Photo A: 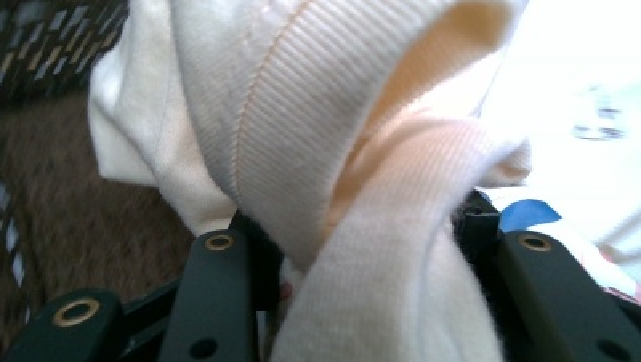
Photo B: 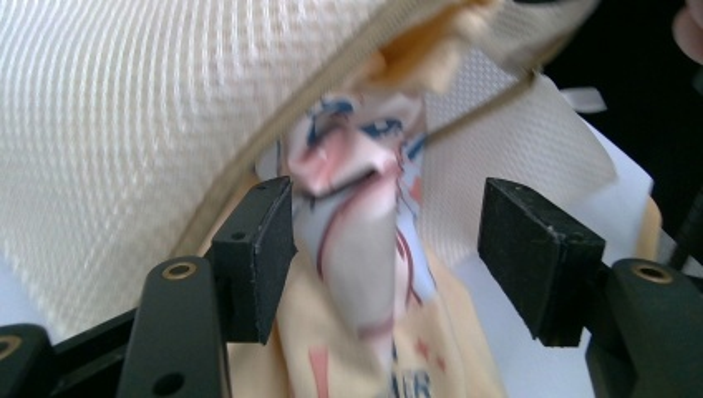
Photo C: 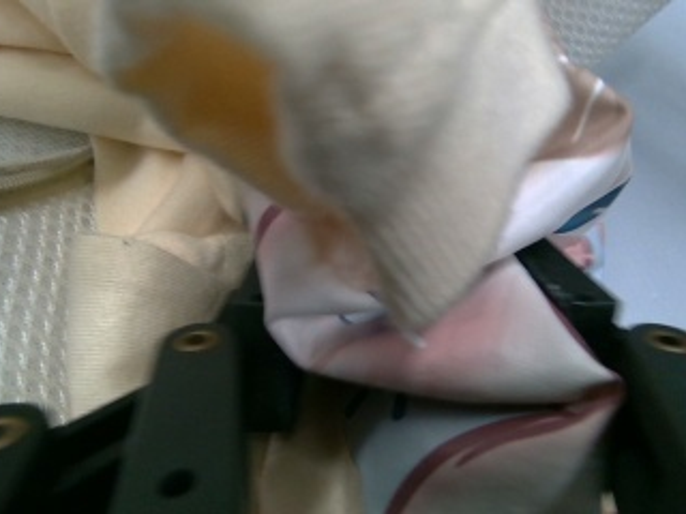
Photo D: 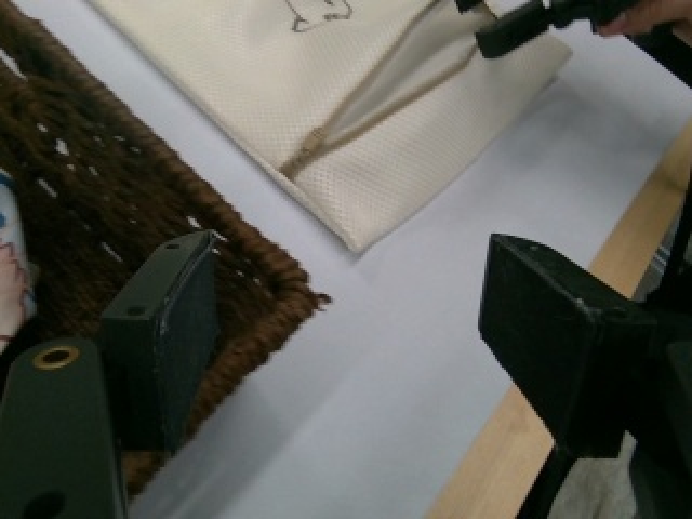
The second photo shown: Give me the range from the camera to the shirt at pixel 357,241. 110 mm
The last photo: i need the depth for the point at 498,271 101 mm
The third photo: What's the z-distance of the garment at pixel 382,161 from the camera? 63 mm
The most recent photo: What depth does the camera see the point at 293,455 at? 240 mm
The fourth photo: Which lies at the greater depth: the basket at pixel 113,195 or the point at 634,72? the point at 634,72
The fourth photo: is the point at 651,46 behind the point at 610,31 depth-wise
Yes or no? yes
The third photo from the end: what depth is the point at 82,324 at 126 mm
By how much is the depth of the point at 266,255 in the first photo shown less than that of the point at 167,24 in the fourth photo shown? 232 mm
